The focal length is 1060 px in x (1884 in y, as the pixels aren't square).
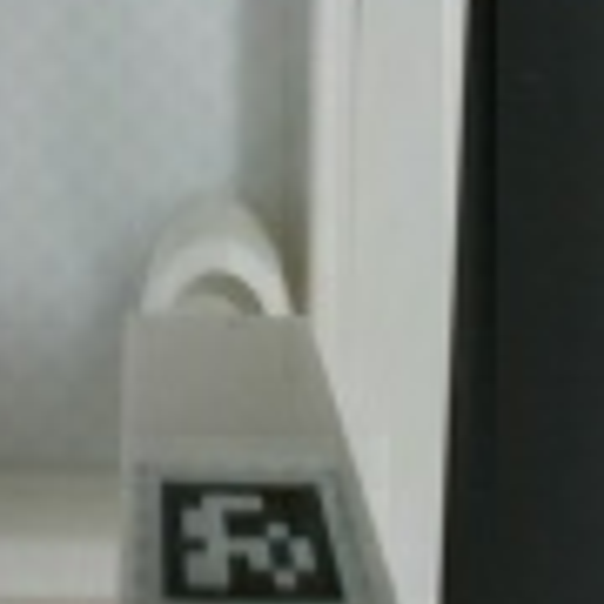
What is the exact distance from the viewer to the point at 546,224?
0.240 meters

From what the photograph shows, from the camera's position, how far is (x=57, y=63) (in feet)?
0.733

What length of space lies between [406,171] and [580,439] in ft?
0.220

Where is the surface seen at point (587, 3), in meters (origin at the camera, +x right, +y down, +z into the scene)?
(0.062, -0.037, 0.234)

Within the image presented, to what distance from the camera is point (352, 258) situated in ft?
0.685

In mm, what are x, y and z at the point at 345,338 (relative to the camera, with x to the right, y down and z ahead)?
(9, 4, 211)

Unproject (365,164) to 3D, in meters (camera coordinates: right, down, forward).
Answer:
(0.012, -0.015, 0.206)

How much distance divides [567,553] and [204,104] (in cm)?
10.2

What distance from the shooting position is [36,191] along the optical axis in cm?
22.7

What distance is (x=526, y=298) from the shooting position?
0.242m

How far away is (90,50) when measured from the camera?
224 mm

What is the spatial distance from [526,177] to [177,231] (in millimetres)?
78

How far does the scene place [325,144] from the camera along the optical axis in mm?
205

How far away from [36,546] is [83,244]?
0.039m

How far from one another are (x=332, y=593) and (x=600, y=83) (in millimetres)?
144

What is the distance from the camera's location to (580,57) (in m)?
0.236

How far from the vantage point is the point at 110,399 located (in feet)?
0.767
